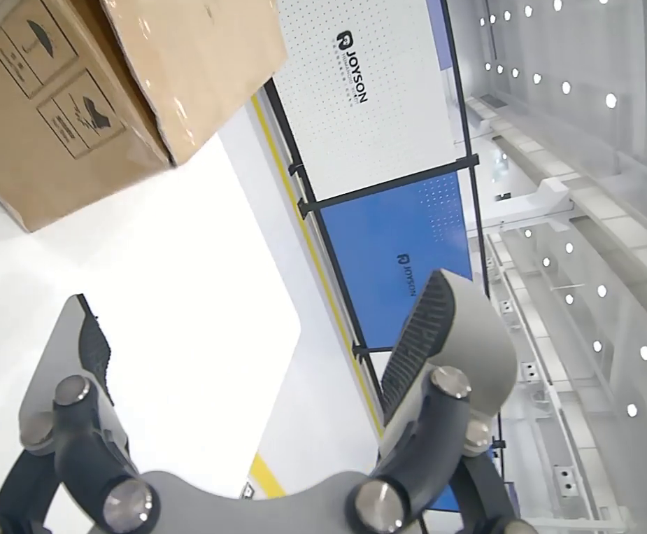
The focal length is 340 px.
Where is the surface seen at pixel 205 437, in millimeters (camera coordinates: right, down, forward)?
(-140, 208, 391)

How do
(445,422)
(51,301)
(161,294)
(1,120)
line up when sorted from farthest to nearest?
(161,294), (51,301), (1,120), (445,422)

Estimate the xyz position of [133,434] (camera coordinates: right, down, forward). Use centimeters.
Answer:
(-18.1, 16.3, 30.0)

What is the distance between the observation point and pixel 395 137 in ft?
7.43

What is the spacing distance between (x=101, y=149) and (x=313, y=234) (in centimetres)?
244.3

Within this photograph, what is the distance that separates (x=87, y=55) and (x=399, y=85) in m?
2.25

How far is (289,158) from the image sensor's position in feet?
8.02

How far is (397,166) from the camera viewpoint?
7.777 ft

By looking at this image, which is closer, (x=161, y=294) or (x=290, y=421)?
(x=161, y=294)

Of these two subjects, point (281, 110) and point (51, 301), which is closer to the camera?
point (51, 301)

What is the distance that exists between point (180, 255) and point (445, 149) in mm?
2197

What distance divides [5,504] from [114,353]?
0.27 m

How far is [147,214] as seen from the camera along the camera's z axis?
35.9cm

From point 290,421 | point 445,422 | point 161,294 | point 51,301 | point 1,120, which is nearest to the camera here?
point 445,422

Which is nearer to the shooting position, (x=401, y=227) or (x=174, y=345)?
(x=174, y=345)

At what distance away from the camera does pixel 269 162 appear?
6.942 feet

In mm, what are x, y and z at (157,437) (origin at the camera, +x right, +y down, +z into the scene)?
(-169, 177, 324)

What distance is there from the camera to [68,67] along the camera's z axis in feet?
0.48

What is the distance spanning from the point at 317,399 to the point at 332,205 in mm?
1373

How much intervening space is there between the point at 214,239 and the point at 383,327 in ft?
9.22

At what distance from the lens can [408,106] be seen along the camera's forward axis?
2.15 m

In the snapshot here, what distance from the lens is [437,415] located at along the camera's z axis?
7.8 centimetres

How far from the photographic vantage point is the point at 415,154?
2303mm
